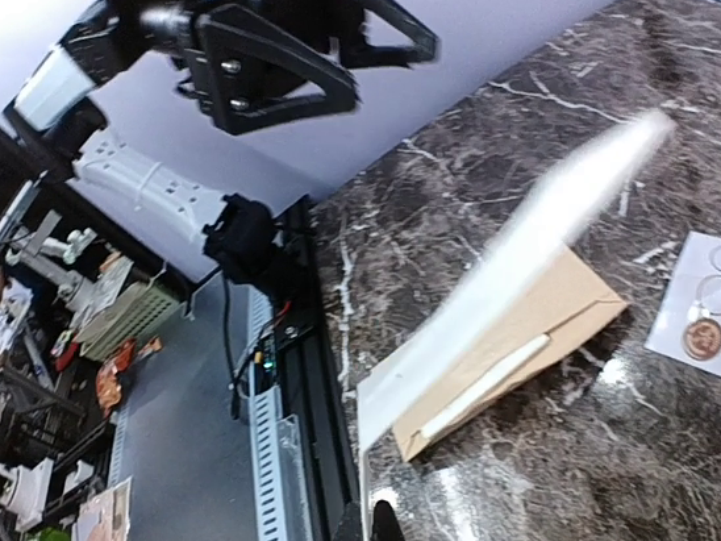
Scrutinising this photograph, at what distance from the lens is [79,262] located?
3.855 feet

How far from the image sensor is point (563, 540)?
0.777ft

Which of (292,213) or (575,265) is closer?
(575,265)

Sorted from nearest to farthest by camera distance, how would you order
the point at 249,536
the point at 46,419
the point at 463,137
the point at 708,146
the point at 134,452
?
the point at 708,146, the point at 249,536, the point at 463,137, the point at 134,452, the point at 46,419

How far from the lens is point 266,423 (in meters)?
0.48

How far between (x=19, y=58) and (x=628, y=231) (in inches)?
32.46

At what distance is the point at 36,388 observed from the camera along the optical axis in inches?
104.48

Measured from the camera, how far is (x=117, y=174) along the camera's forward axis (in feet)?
1.52

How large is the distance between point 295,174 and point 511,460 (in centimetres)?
56.9

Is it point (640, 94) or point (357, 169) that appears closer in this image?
point (640, 94)

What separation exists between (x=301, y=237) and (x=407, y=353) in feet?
1.03

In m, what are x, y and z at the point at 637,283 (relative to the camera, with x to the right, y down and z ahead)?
(0.220, 0.009, 0.313)

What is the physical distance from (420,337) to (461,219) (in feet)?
0.50

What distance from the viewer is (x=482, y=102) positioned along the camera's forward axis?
1.999 feet

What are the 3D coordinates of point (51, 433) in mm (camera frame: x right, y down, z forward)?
(-1981, 1018, 2288)

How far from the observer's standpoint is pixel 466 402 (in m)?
0.35

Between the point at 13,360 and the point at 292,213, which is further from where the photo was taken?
the point at 13,360

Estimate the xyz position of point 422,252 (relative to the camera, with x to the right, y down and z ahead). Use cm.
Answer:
(6.9, -2.0, 49.4)

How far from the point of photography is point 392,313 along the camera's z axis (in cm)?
46.6

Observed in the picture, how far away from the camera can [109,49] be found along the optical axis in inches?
9.92

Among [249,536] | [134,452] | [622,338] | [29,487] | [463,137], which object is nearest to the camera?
[622,338]

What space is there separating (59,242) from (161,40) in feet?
3.68

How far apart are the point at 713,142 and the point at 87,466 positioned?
1.05 metres
